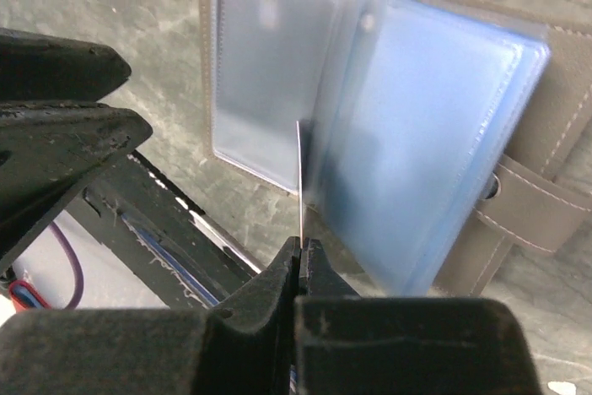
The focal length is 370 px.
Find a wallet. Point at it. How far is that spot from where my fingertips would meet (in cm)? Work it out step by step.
Where the fingertips would meet: pixel (305, 247), depth ≈ 14.9 cm
Wallet: pixel (411, 82), depth ≈ 11.9 cm
Forward = object depth - fingertip depth = 11.9 - 14.9 = -3.0 cm
Right of the fingertips ≈ 3.6 cm
Down from the fingertips ≈ -5.7 cm
Total distance = √(forward² + right² + down²) = √((-3.0)² + 3.6² + (-5.7)²) = 7.4 cm
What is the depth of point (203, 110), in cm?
20.2
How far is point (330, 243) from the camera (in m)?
0.192
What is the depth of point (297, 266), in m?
0.112
